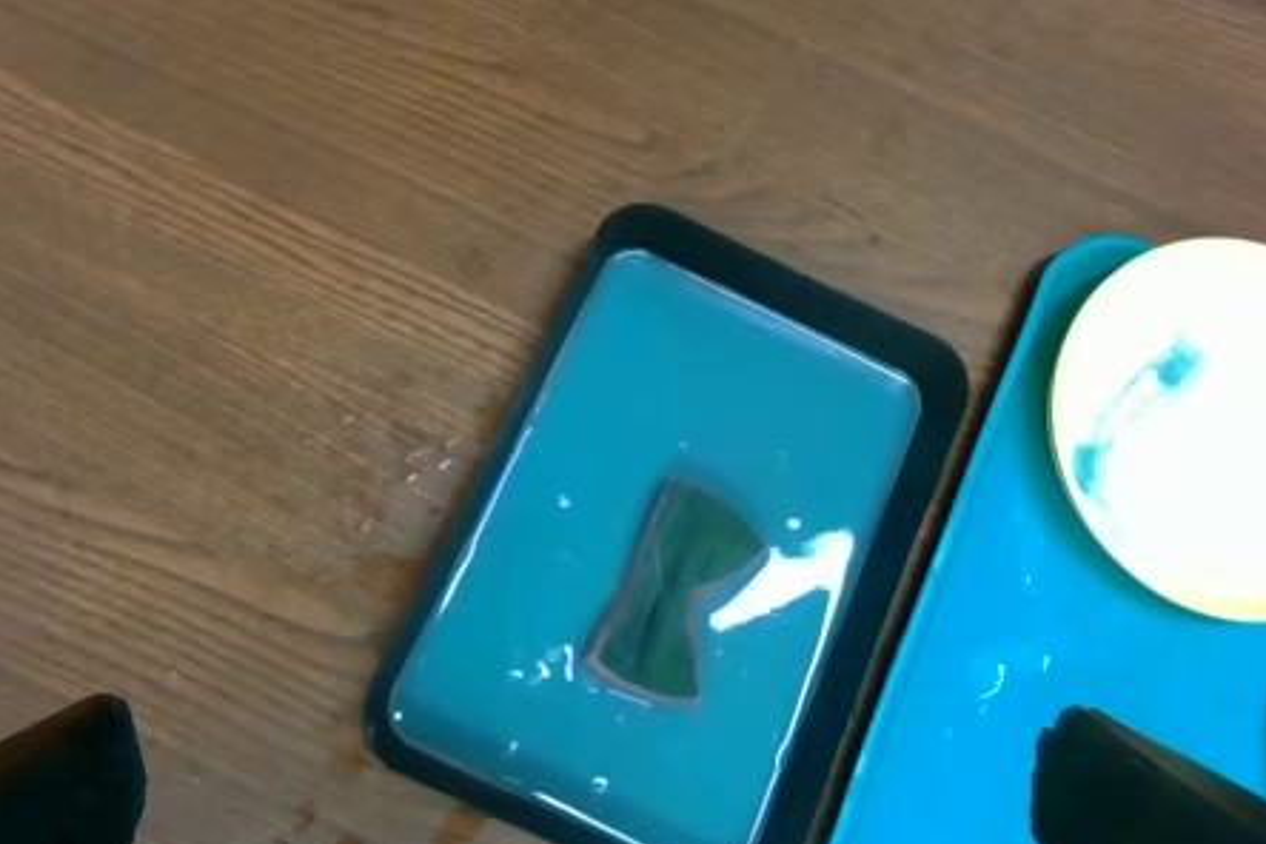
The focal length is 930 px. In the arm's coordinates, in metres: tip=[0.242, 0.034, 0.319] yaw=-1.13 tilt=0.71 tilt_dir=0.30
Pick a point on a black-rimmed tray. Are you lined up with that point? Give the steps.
Black-rimmed tray: pixel (531, 620)
Spot straight below the gripper: (498, 674)
Gap right in the image: about 0.014 m
Gap up in the image: about 0.023 m
Image right, in the arm's axes = (cos(yaw), sin(yaw)) = (cos(-1.13), sin(-1.13)) = (0.427, -0.904)
Image up, in the arm's axes = (-sin(yaw), cos(yaw)) = (0.904, 0.427)
Move = gap right * image right + gap up * image up = 0.014 * (0.427, -0.904) + 0.023 * (0.904, 0.427) = (0.027, -0.003) m
New position = tip + move = (0.242, 0.034) + (0.027, -0.003) = (0.269, 0.031) m
Distance to move = sqrt(0.027^2 + (-0.003)^2) = 0.027 m
Lined up (within 0.02 m)? 0.027 >= 0.02, so no
